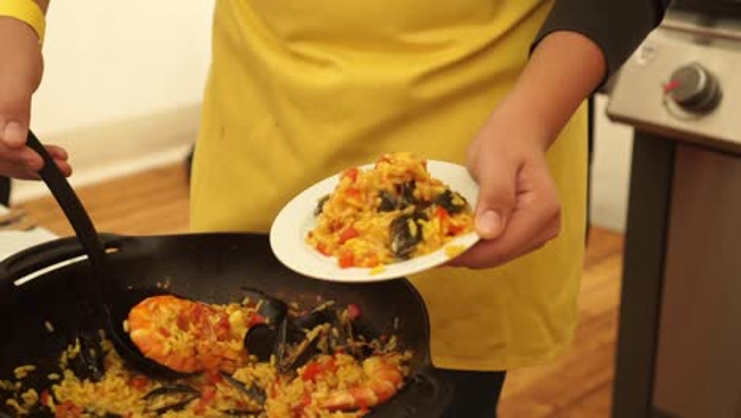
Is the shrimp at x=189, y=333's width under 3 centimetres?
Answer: nope
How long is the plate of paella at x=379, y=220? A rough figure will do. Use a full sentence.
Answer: A ruler laid along the plate of paella at x=379, y=220 would read about 18 centimetres.
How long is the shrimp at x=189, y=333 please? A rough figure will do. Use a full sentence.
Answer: Physically, the shrimp at x=189, y=333 is about 10 centimetres in length.
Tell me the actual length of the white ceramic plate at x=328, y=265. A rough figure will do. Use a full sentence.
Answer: The object referred to as the white ceramic plate at x=328, y=265 is roughly 18 centimetres long.
